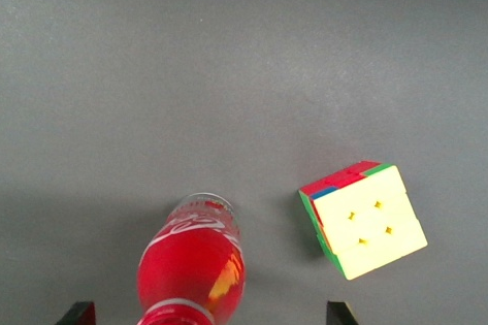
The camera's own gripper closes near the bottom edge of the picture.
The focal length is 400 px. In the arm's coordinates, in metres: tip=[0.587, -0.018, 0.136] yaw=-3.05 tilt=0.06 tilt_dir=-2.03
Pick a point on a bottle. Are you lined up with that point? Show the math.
Bottle: pixel (191, 270)
Going straight down, the gripper lands at: (206, 309)
Error right in the picture ~ -0.006 m
Error up in the picture ~ 0.015 m
Picture right, in the arm's axes = (cos(yaw), sin(yaw)) = (cos(-3.05), sin(-3.05)) = (-0.996, -0.091)
Picture up, in the arm's axes = (-sin(yaw), cos(yaw)) = (0.091, -0.996)
Move = error right * picture right + error up * picture up = -0.006 * (-0.996, -0.091) + 0.015 * (0.091, -0.996) = (0.007, -0.014) m
Goal = tip + move = (0.587, -0.018) + (0.007, -0.014) = (0.594, -0.032) m
Length of the move = sqrt(0.007**2 + (-0.014)**2) = 0.016 m
Lined up (within 0.02 m)? 0.016 < 0.02, so yes
